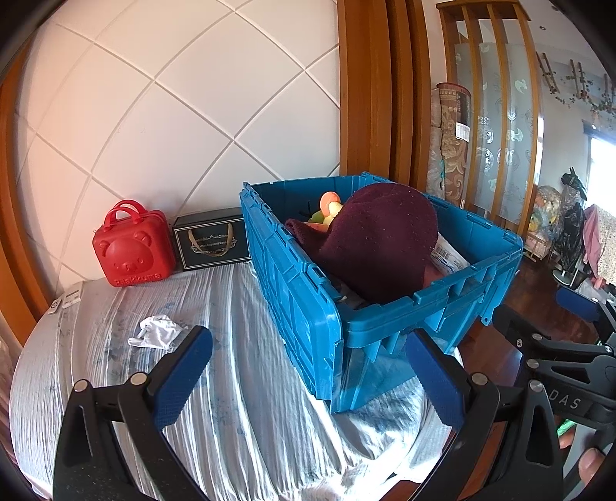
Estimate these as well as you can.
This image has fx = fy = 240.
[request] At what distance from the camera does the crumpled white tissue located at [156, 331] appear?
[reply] 42.7 cm
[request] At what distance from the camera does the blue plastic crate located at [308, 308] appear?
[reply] 17.9 cm
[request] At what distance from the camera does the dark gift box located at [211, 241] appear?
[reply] 62.8 cm
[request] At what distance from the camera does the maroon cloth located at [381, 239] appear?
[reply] 24.1 cm
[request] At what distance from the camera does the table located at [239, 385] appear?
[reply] 35.9 cm
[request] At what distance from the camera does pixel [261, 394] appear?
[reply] 35.1 cm
